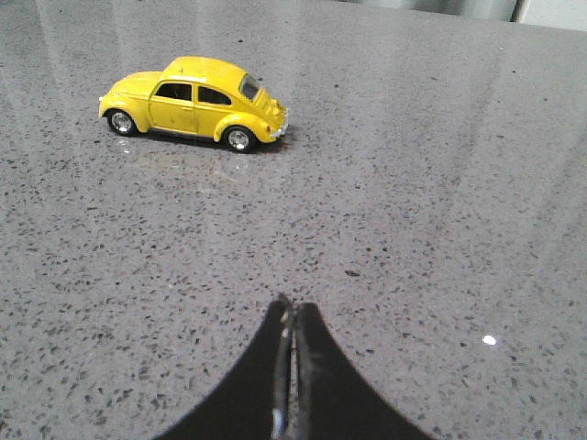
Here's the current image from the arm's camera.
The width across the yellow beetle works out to 0.047 meters.
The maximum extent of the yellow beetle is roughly 0.103 meters.
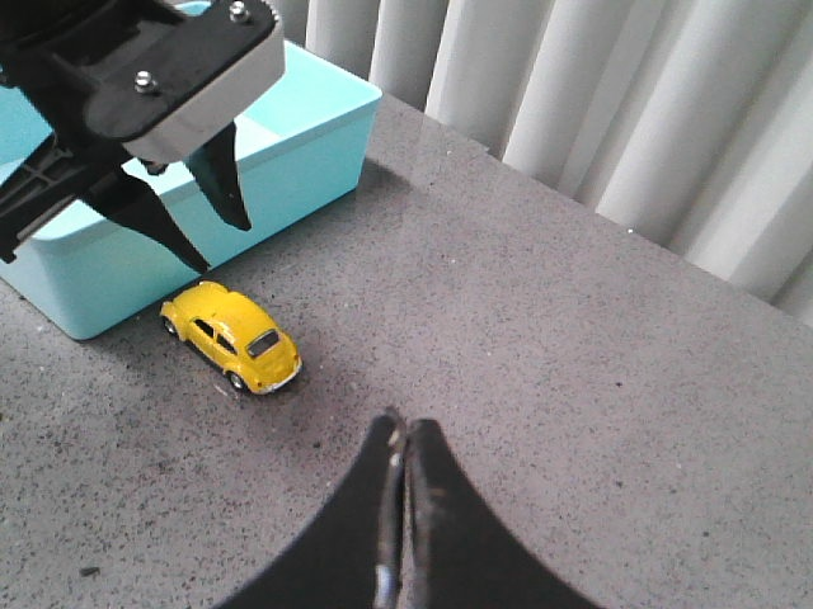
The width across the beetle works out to 0.049 meters.
